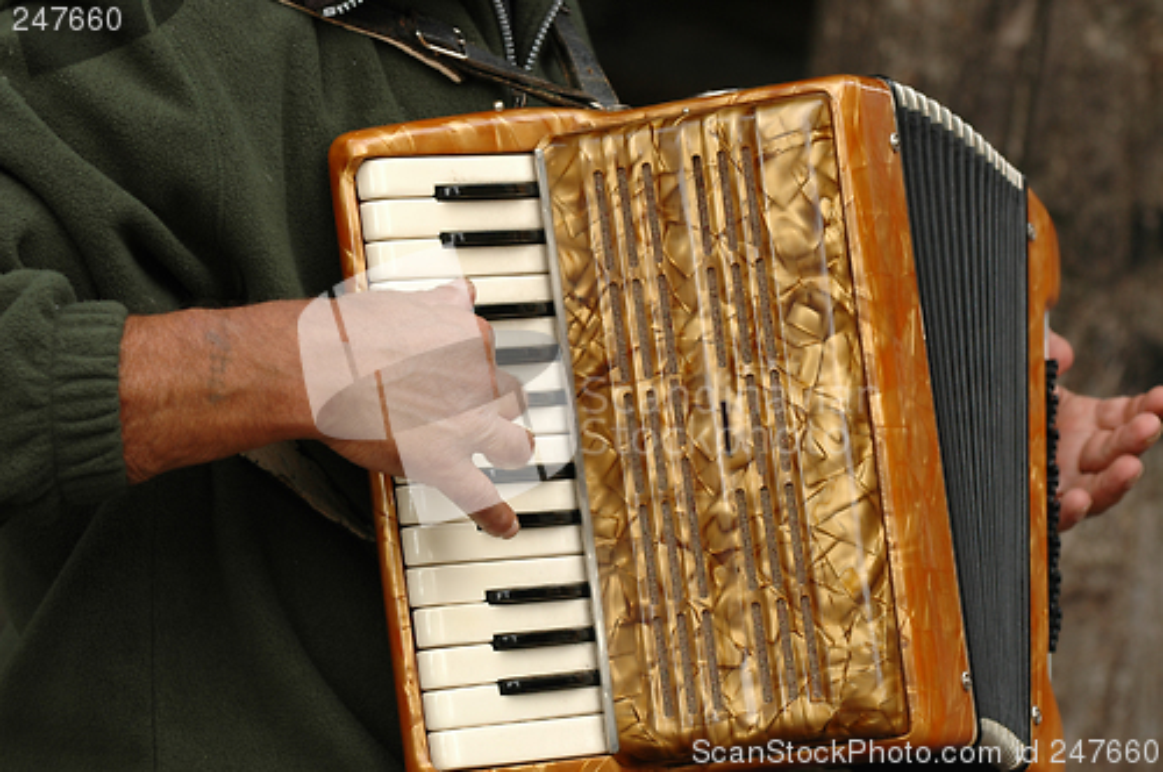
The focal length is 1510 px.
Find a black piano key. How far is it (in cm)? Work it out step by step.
Pixel: (550, 682)
Endpoints: (498, 687), (601, 677)
Size in pixels = √((601 − 498)² + (687 − 677)²) = 103 px
Actual size ≈ 5.0 cm
Distance = focal length × actual size / size in pixels = 1510 × 5.0 / 103 = 73.3 cm
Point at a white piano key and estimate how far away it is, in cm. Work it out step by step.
Pixel: (452, 261)
Endpoints: (368, 261), (547, 261)
Size in pixels = 547 − 368 = 179 px
Actual size ≈ 8.7 cm
Distance = focal length × actual size / size in pixels = 1510 × 8.7 / 179 = 73.4 cm
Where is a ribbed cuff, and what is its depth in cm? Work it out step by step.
Pixel: (89, 401)
Endpoints: (87, 503), (89, 303)
Size in pixels = √((89 − 87)² + (503 − 303)²) = 200 px
Actual size ≈ 8.8 cm
Distance = focal length × actual size / size in pixels = 1510 × 8.8 / 200 = 66.4 cm
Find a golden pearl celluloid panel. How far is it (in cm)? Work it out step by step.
Pixel: (726, 431)
Endpoints: (685, 119), (764, 738)
Size in pixels = √((764 − 685)² + (738 − 119)²) = 624 px
Actual size ≈ 29.5 cm
Distance = focal length × actual size / size in pixels = 1510 × 29.5 / 624 = 71.4 cm
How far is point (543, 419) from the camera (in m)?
0.740
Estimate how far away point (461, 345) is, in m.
0.704
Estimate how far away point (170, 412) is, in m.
0.679
